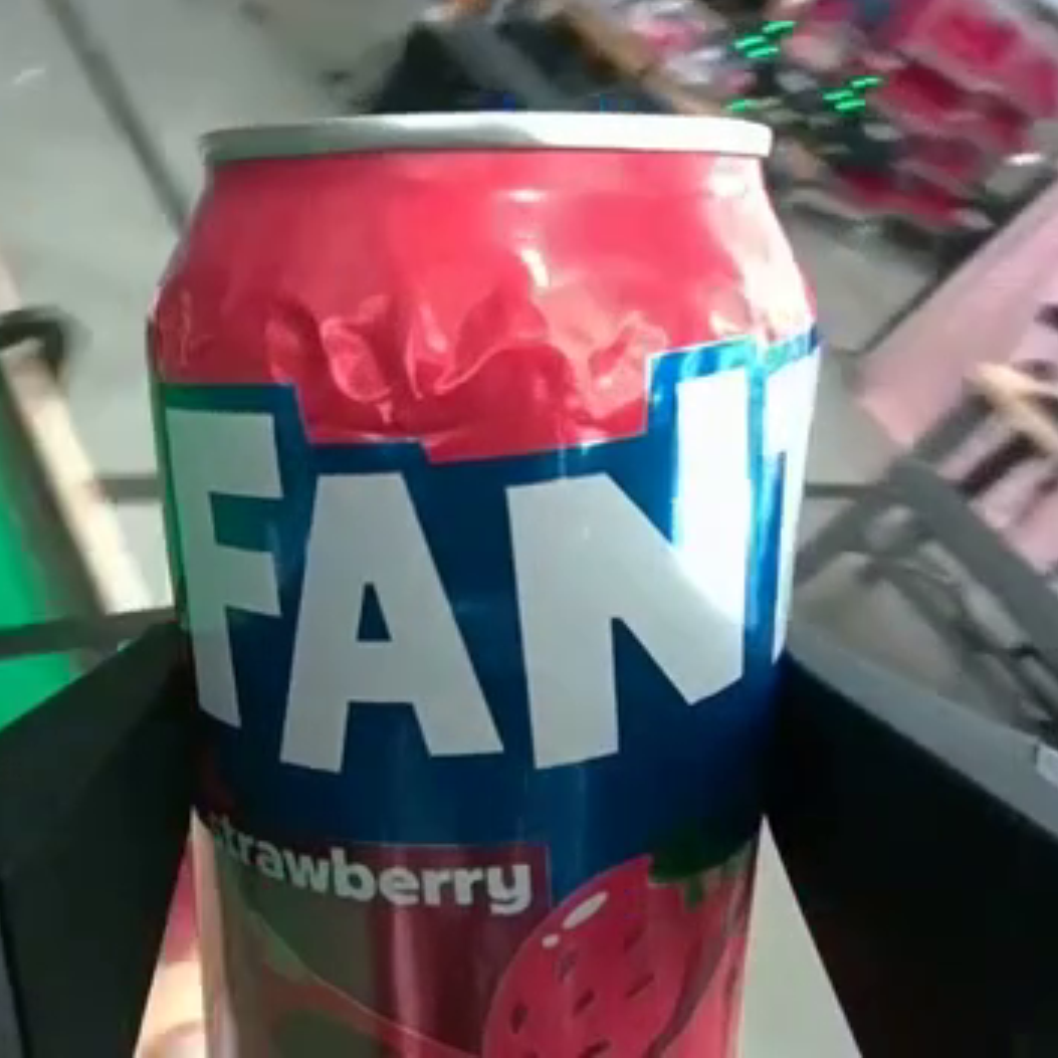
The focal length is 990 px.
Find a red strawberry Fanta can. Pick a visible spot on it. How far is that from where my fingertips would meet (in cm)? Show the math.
Where the fingertips would meet: at (497, 676), depth ≈ 10.9 cm
Red strawberry Fanta can: at (483, 547), depth ≈ 7.7 cm
Ahead = object depth − fingertip depth = 7.7 − 10.9 = -3.2 cm
Right of the fingertips ≈ -0.4 cm
Down from the fingertips ≈ -1.6 cm
Straight-line distance = √(ahead² + right² + down²) = √((-3.2)² + (-0.4)² + (-1.6)²) = 3.6 cm
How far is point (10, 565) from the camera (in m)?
0.53
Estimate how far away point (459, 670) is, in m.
0.08
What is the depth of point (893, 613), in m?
2.96
